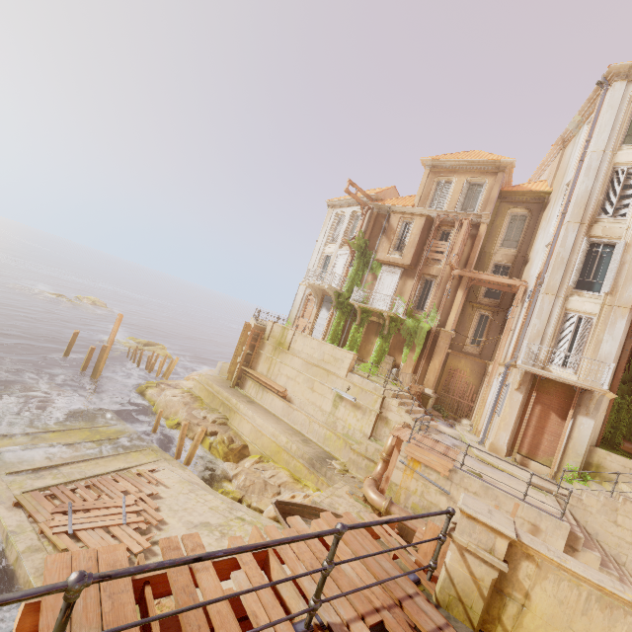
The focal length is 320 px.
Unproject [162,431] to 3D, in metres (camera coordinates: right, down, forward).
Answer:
(-9.99, 7.49, 20.56)

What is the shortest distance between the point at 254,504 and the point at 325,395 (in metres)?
6.85

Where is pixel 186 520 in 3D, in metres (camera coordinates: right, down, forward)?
(-4.83, 7.63, 11.77)

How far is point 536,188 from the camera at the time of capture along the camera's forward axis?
72.0 ft

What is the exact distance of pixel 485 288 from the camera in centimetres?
2281

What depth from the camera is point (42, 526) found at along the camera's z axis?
9742 millimetres

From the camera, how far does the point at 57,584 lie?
5.26 ft

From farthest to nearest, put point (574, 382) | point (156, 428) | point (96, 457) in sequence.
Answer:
point (156, 428) > point (96, 457) > point (574, 382)

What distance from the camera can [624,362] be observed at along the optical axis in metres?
14.4

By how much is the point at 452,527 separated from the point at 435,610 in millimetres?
854

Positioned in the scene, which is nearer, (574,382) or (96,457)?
(574,382)

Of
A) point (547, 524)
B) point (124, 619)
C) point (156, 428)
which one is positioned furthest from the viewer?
point (156, 428)

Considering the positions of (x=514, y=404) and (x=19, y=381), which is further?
(x=19, y=381)

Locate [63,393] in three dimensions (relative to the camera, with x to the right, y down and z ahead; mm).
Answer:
(-16518, 5075, 20688)

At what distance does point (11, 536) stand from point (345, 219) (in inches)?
1064

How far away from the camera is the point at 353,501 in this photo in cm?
1350

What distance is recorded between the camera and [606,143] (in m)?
16.0

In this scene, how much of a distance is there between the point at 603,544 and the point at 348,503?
926 centimetres

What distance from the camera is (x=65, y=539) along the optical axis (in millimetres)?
9391

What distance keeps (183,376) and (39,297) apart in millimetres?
30878

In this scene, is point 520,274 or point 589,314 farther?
point 520,274

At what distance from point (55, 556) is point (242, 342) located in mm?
23110

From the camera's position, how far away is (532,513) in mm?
10188
